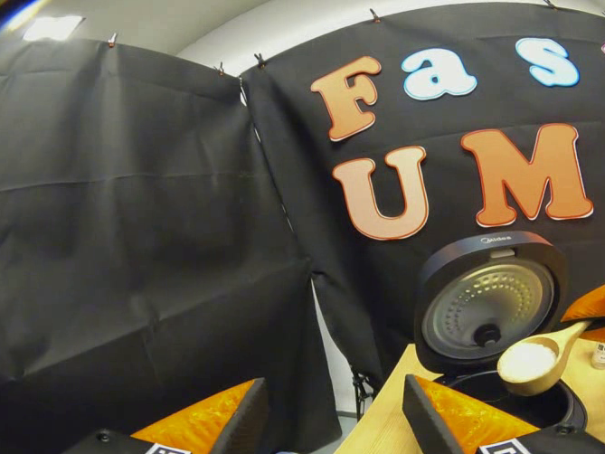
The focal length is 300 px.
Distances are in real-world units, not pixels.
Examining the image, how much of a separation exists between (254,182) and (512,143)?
89.1 centimetres

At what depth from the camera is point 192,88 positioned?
914 mm

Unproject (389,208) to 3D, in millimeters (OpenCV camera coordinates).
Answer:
(289, -74, 940)

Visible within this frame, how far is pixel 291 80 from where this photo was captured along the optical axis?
3.638 feet

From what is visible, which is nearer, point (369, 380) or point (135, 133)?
point (135, 133)

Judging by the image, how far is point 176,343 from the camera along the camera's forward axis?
59.4cm

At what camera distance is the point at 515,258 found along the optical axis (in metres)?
0.28

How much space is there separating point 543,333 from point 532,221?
0.47m

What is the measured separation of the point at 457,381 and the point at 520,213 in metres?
0.58

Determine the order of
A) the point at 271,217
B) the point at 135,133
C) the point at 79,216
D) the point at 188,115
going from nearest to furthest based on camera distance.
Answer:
the point at 79,216 → the point at 135,133 → the point at 188,115 → the point at 271,217

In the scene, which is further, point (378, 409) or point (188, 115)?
point (188, 115)

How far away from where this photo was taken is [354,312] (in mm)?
1157

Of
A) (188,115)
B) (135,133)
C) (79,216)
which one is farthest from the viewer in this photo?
(188,115)

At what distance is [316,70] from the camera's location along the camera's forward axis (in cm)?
103.3

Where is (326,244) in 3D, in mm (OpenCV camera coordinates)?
(92, 79, 1141)

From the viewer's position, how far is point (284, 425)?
34.51 inches

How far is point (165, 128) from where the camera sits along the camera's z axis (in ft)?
2.52

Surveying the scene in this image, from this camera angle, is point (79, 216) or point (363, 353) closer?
point (79, 216)

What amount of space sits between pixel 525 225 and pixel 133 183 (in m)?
1.06

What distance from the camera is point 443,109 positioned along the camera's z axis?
765 millimetres

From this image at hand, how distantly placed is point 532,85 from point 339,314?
122.2 cm

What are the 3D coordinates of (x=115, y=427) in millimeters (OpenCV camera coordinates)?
(-417, 454, 369)

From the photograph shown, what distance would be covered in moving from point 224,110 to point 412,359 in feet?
4.03
